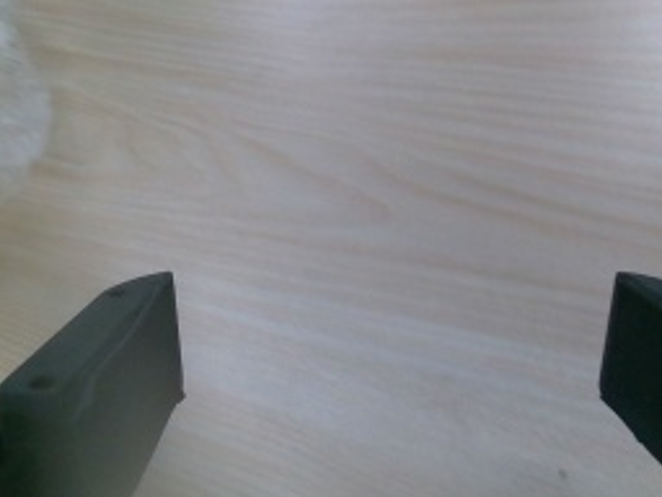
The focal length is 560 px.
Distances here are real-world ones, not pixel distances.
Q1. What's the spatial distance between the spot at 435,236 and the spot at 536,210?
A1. ~3 cm

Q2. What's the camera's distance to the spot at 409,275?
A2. Approximately 18 cm.

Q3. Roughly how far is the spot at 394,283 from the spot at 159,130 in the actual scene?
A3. Looks like 12 cm.

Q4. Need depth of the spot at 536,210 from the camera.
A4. Depth: 19 cm.

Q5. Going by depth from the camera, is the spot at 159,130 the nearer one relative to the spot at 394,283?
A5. no

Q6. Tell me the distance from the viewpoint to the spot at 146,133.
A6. 24 cm from the camera.

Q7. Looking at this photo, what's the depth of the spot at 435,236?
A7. About 19 cm.

